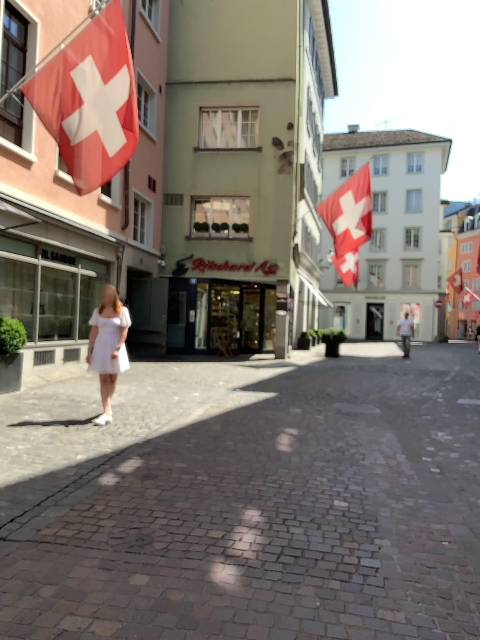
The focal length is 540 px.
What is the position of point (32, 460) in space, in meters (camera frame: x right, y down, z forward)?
(-1.82, 1.23, 4.66)

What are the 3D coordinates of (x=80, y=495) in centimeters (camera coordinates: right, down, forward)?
(-118, 129, 391)

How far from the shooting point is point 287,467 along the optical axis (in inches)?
187

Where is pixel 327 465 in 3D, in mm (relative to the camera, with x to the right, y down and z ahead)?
(788, 1339, 4883)

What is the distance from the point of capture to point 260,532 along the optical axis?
334 centimetres

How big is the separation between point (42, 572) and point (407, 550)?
2065 millimetres

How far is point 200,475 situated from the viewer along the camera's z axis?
447 centimetres

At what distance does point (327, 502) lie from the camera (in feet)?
12.9

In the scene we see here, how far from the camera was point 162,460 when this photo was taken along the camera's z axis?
4.84 m

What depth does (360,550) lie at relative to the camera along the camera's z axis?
3148 mm

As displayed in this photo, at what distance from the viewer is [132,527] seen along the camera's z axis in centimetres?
335

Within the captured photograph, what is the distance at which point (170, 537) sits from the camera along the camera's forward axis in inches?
126

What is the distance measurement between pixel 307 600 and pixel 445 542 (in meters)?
1.27

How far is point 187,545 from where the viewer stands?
123 inches
